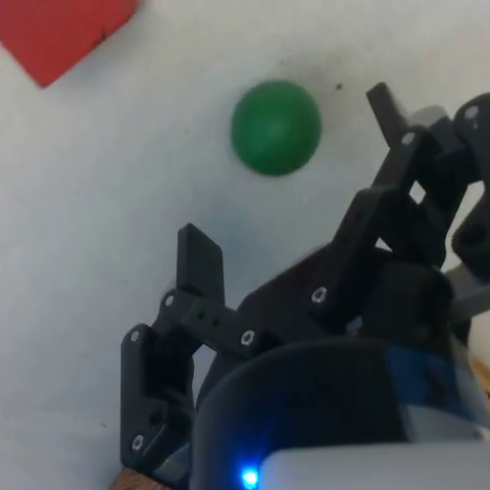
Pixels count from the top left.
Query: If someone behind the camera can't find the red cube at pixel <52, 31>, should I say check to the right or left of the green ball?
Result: left
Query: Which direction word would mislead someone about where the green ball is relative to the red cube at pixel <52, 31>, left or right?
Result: left
